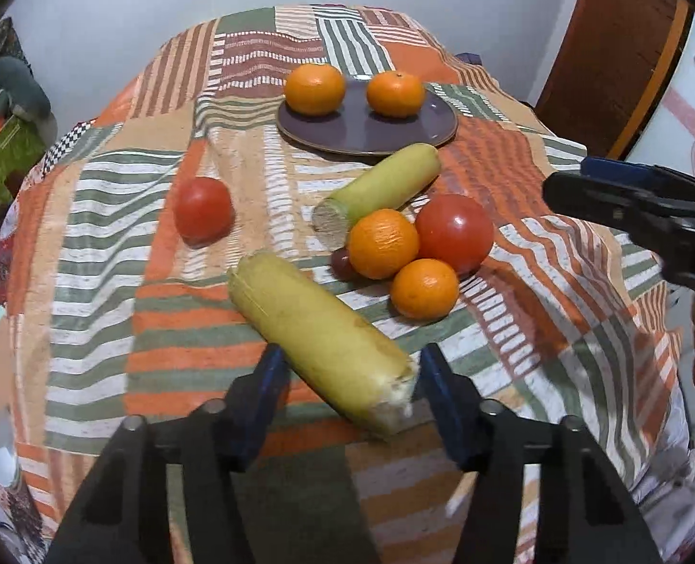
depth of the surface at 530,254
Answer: about 16.5 centimetres
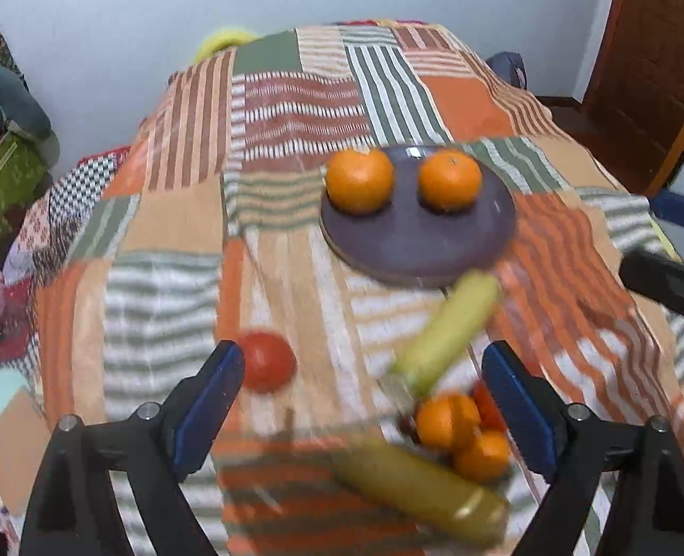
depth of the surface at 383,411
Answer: about 20.4 centimetres
